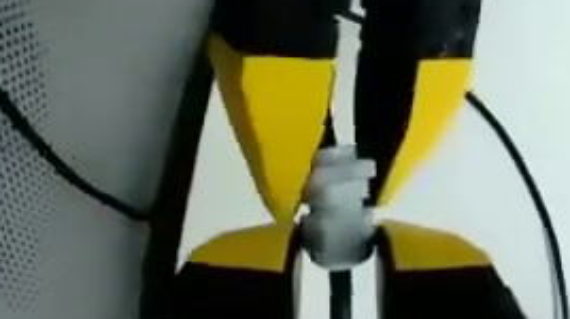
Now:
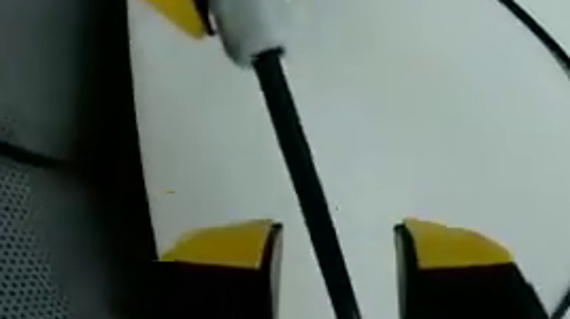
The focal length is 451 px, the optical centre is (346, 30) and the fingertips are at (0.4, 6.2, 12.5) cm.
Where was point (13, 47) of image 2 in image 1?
[102, 85]
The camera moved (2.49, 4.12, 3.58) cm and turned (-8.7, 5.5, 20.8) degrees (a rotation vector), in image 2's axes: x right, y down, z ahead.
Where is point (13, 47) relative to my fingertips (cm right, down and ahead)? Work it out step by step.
In image 1: (102, 85)
Lens distortion: too large to triangulate
Depth ≈ 18.3 cm
Right of the camera ≈ -16.8 cm
Down from the camera ≈ 0.9 cm
From the fingertips = (right, down, depth) - fingertips = (-16.8, 0.9, 18.3) - (0.4, 6.2, 12.5) = (-17.2, -5.3, 5.8) cm
Is that point where the fingertips would close? no
